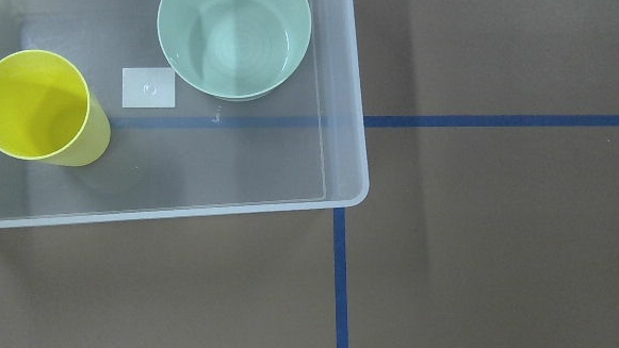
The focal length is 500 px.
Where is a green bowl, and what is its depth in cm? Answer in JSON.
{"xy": [233, 20], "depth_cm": 43.0}
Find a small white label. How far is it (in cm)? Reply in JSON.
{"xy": [148, 87], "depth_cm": 42.4}
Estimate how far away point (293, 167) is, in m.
0.423
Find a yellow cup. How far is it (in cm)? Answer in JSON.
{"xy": [39, 114], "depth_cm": 40.2}
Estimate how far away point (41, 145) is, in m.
0.404
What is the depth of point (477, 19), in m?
0.438
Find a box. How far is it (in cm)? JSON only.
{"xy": [280, 151], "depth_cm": 42.4}
